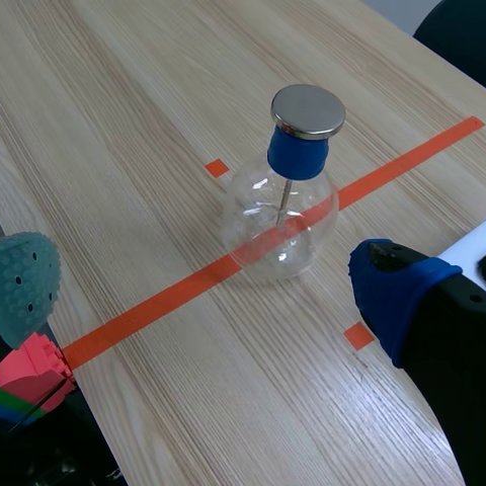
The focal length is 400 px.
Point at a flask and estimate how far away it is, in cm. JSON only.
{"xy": [280, 205], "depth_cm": 28.3}
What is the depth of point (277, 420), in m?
0.29
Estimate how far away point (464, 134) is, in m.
0.47
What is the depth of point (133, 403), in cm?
29.2
